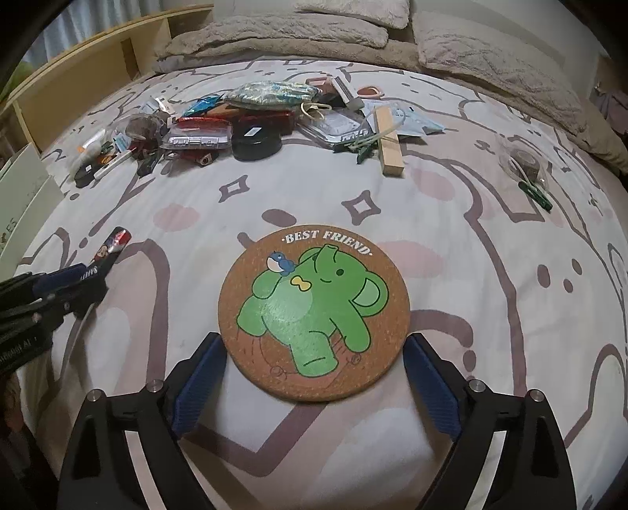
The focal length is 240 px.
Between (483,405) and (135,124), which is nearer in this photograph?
(483,405)

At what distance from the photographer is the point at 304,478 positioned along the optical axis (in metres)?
0.078

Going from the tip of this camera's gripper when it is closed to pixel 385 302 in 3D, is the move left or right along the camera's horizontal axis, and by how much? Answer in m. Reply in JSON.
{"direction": "right", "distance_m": 0.032}

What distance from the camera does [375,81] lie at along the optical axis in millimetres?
357

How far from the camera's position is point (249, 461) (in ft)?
0.266

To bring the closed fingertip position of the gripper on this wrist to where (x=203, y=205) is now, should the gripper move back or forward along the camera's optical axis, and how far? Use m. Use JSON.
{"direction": "forward", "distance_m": 0.039}

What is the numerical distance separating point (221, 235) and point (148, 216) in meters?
0.085

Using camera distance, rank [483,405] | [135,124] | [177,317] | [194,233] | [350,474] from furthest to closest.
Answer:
[135,124] > [194,233] > [177,317] > [350,474] > [483,405]

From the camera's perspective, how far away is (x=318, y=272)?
0.122 m

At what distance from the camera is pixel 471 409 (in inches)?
2.27

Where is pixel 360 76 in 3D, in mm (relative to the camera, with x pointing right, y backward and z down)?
(90, -370, -392)

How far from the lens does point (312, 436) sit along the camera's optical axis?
0.293 ft

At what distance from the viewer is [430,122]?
249mm

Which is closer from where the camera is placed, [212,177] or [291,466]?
[291,466]

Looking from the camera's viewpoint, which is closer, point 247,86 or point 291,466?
point 291,466

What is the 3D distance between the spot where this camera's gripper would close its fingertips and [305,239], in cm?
5.4

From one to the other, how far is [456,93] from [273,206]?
0.539 metres

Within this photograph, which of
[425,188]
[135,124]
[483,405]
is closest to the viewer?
[483,405]

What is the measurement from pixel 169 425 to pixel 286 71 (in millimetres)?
601

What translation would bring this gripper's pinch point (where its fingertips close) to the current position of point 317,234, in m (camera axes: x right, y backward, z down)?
(-0.001, -0.007, -0.057)

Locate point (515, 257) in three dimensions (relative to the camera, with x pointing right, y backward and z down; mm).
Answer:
(155, -141, -10)

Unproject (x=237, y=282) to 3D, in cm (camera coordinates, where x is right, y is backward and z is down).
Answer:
(-4.0, -11.8, 0.6)

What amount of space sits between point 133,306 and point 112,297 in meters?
0.026

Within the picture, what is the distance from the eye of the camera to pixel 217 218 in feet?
0.525

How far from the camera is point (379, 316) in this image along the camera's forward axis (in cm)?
11.0

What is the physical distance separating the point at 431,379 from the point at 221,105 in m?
0.332

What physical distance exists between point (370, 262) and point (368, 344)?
45 mm
